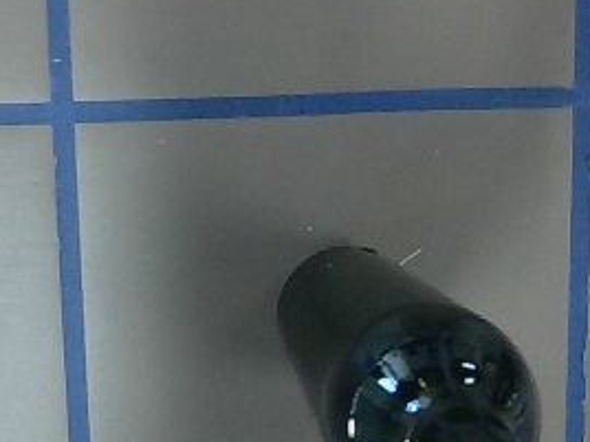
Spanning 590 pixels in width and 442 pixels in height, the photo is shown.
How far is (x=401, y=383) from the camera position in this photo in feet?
1.054

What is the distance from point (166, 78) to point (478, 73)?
0.475 feet

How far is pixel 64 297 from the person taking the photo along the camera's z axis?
0.471 meters

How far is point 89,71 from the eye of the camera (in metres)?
0.453

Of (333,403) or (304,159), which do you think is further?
(304,159)

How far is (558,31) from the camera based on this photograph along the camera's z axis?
0.475m

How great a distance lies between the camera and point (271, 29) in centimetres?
46.0

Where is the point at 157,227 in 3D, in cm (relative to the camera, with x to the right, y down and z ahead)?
(-6.4, 0.3, 47.0)

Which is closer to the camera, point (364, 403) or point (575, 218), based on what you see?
point (364, 403)

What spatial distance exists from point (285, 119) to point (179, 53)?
5.7 cm

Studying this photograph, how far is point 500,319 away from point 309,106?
0.140 metres

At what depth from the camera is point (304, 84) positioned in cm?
46.6

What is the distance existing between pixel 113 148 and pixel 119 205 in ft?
0.087

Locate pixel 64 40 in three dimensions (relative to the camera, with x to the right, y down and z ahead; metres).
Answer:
(-0.103, -0.081, 0.450)

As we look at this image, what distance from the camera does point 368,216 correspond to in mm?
481

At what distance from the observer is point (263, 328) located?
484mm

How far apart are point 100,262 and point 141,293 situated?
2.4cm

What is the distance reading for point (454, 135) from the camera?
479 mm

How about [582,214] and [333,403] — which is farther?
[582,214]

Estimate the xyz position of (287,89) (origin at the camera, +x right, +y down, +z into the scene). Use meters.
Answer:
(-0.004, -0.061, 0.465)

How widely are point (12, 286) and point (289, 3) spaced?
18.2 centimetres
